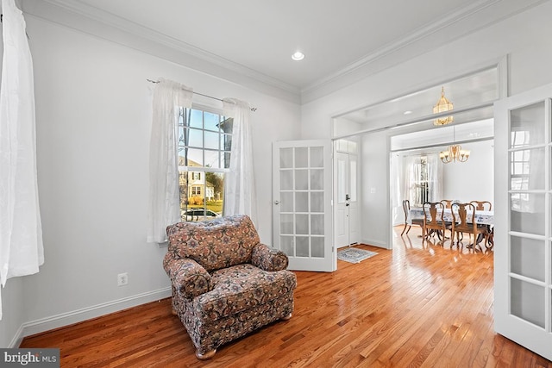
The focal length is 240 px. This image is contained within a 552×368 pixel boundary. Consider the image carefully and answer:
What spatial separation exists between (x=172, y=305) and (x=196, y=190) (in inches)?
51.4

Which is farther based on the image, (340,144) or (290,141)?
(340,144)

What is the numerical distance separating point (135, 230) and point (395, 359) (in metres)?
2.56

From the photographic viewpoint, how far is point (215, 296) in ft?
5.81

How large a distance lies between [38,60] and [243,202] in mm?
2367

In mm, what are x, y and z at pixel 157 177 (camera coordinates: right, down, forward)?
(-1263, -74, 2572)

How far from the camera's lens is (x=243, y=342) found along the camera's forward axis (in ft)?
6.28

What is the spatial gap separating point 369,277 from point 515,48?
2805 millimetres

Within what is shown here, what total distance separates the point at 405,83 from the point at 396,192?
599 cm

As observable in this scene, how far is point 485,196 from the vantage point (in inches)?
252

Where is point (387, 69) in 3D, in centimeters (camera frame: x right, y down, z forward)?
(136, -139, 293)

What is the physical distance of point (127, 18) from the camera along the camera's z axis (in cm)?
243

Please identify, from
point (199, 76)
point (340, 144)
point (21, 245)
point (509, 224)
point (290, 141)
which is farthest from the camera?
point (340, 144)

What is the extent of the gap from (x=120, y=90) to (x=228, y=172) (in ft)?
4.81

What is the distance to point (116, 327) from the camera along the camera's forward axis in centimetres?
214

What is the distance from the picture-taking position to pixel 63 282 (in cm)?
215

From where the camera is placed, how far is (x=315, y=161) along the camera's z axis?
367 centimetres

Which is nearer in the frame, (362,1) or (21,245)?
(21,245)

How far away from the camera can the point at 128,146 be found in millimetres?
2490

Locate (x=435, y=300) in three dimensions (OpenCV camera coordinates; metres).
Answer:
(1.72, 1.25, 2.60)

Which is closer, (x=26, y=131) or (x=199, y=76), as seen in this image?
(x=26, y=131)

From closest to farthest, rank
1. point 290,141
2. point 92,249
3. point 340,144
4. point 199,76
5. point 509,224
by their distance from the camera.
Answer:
1. point 509,224
2. point 92,249
3. point 199,76
4. point 290,141
5. point 340,144

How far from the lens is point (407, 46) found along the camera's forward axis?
2.73 meters
